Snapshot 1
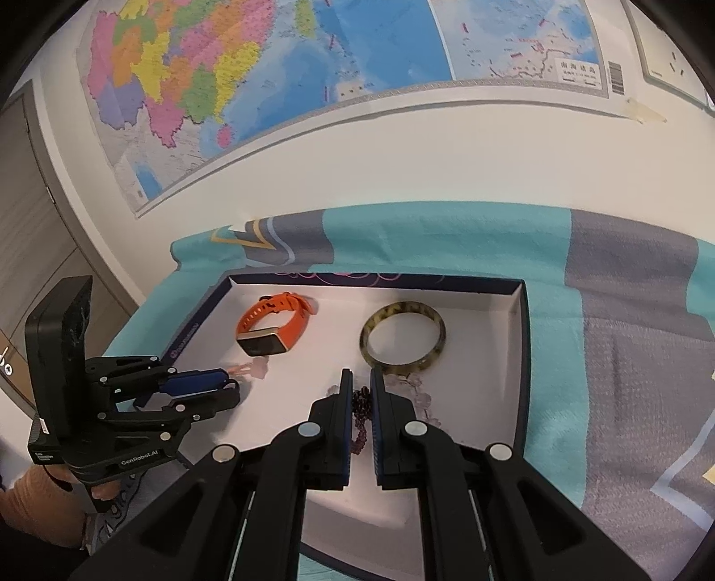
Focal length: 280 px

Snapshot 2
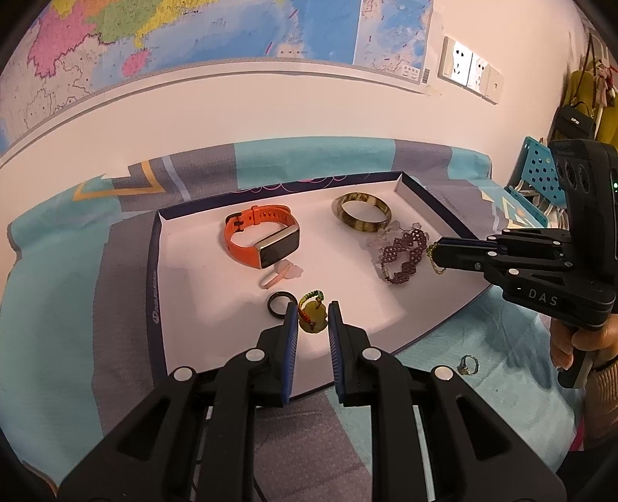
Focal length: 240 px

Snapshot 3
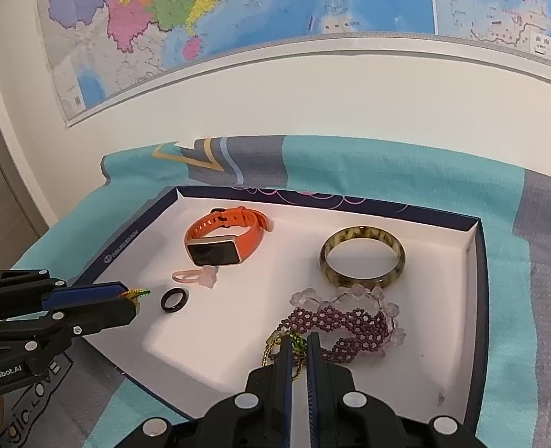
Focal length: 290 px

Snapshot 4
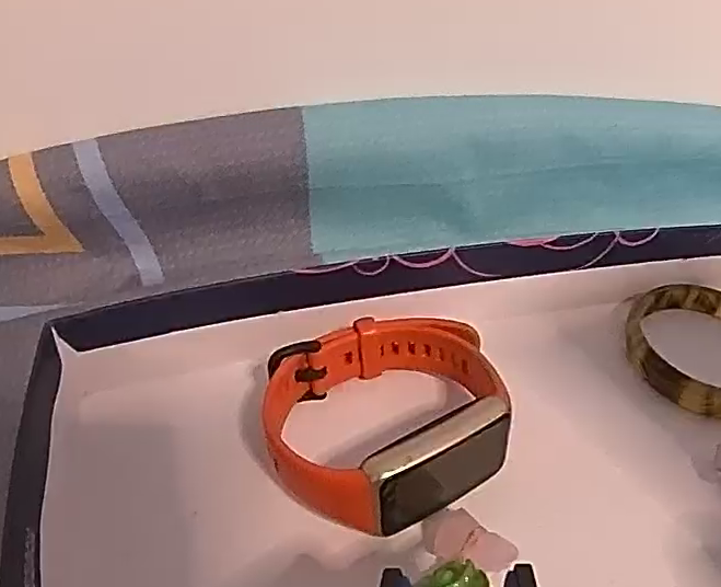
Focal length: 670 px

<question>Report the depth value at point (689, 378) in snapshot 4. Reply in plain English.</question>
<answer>It's 7.5 inches away.</answer>
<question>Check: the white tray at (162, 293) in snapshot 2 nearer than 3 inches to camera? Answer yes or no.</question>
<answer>no</answer>
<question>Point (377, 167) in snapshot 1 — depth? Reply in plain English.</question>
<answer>9.5 inches or so.</answer>
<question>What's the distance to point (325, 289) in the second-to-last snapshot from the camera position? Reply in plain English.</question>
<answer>Estimated at 7.5 inches.</answer>
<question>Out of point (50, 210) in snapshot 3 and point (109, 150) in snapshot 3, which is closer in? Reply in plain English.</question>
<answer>Point (109, 150) in snapshot 3 sits closer.</answer>
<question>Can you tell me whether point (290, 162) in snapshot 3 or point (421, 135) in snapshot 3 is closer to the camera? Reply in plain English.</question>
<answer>Looks like point (421, 135) in snapshot 3.</answer>
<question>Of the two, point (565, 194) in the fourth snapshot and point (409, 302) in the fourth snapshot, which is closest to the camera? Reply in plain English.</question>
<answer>It's point (409, 302) in the fourth snapshot.</answer>
